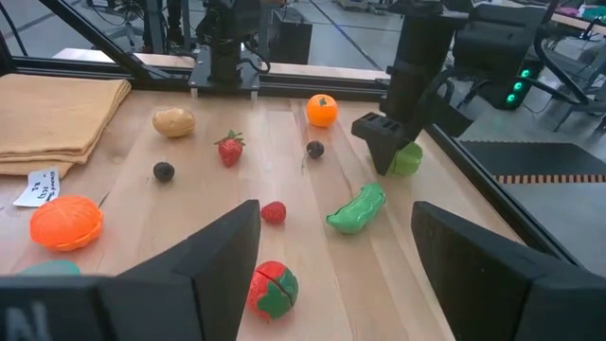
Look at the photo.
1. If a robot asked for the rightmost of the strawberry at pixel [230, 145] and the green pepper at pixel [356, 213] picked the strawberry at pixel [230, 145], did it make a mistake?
Yes
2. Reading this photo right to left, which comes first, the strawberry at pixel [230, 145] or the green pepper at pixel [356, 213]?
The green pepper
